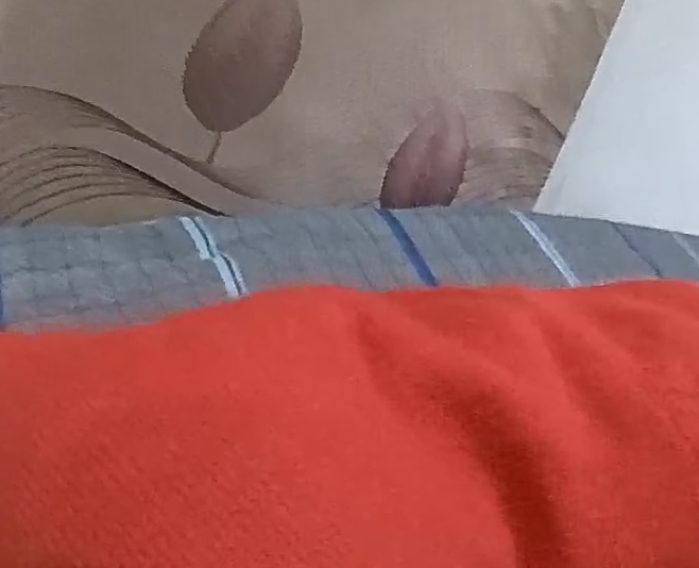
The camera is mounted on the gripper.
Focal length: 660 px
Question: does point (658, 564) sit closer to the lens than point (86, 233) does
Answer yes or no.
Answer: yes

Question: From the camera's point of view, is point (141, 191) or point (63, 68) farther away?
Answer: point (141, 191)

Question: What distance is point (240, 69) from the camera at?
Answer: about 0.294 meters

